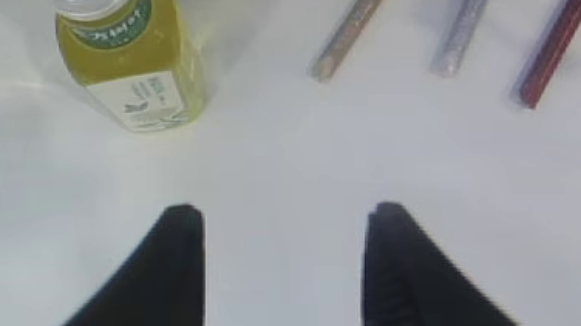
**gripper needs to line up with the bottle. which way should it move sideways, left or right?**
Left.

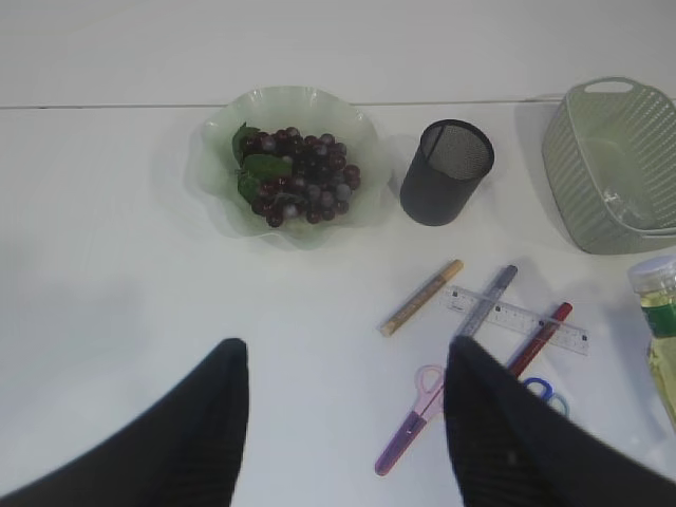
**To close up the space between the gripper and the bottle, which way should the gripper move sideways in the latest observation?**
Right.

